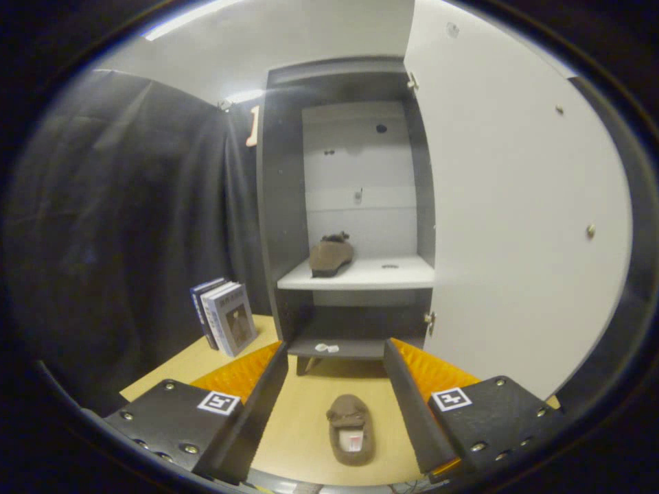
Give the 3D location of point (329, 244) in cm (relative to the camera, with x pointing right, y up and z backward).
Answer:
(0.1, 0.6, -48.2)

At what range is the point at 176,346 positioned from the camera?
2.234 ft

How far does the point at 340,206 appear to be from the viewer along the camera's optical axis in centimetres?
69.5

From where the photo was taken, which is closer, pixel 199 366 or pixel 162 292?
pixel 199 366

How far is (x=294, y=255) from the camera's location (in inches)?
22.92

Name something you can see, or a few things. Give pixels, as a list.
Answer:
- brown suede slipper (350, 431)
- pale wooden bench (298, 425)

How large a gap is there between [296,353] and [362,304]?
0.32m

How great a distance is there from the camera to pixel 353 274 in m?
0.50

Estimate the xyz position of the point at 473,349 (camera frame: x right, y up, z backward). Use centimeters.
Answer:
(18.8, -15.3, -22.1)

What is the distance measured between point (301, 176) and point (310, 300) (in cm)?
44.4

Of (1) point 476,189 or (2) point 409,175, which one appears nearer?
(1) point 476,189

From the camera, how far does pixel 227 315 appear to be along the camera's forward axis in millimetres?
611

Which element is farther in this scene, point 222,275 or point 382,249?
point 222,275

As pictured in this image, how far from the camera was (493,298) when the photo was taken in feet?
0.64

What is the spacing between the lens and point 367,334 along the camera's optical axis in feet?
1.79

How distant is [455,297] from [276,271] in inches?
13.90

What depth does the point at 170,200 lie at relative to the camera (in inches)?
28.95

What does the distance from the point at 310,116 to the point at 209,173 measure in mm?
556
